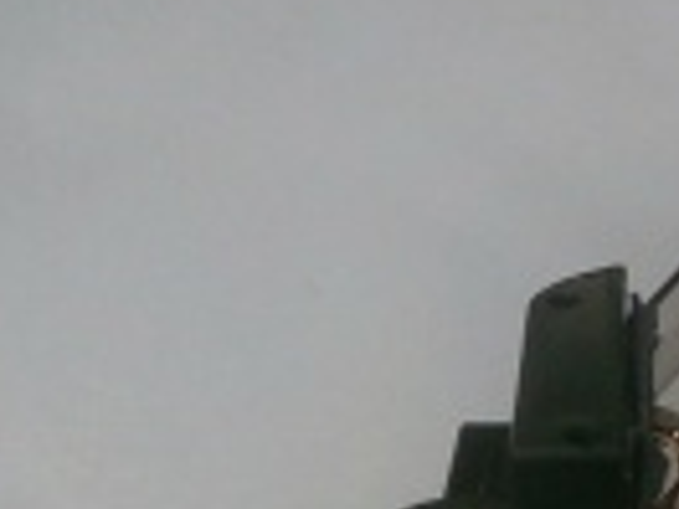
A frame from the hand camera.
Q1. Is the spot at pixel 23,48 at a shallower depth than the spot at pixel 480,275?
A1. no

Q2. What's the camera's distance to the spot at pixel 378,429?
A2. 27.4 cm

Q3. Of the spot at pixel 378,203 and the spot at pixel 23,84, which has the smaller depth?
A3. the spot at pixel 378,203

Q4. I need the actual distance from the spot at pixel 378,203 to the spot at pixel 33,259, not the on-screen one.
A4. 9.9 cm

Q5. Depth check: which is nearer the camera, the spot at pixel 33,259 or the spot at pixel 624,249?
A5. the spot at pixel 624,249

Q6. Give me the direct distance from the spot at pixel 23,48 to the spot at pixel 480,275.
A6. 18.6 cm

